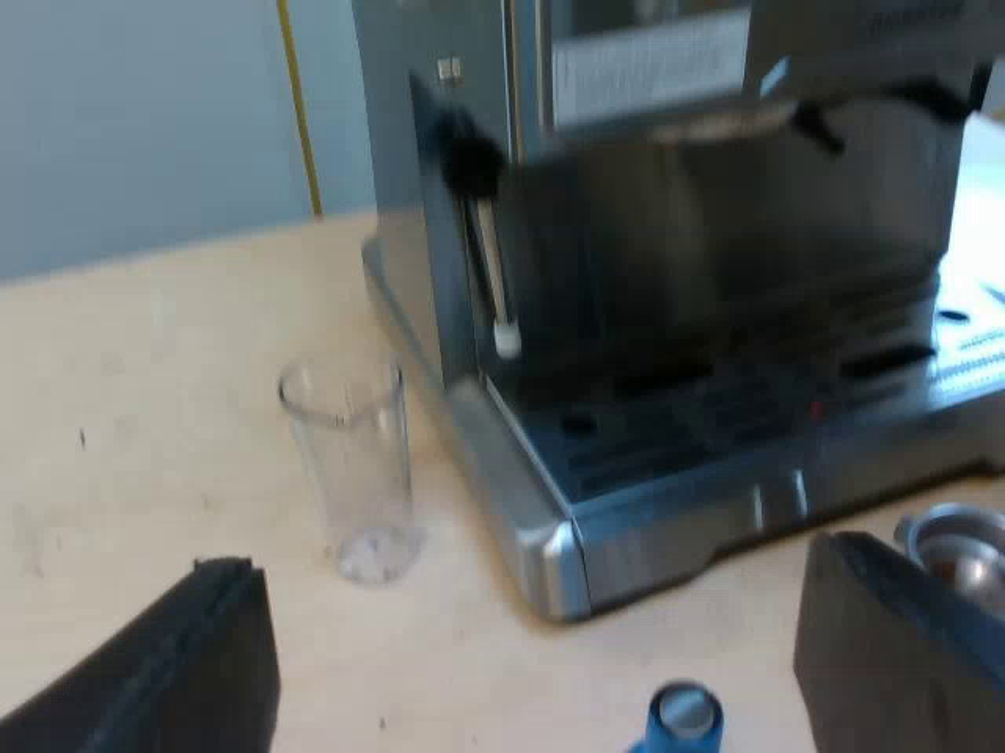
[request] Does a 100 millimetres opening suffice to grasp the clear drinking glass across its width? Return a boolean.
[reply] true
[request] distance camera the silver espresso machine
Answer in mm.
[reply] 513 millimetres
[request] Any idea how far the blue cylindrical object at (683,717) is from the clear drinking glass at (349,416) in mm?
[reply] 200 millimetres
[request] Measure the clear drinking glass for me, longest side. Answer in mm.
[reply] 110 millimetres
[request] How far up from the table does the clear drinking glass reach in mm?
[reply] 113 millimetres
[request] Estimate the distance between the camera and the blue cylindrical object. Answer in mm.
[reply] 336 millimetres
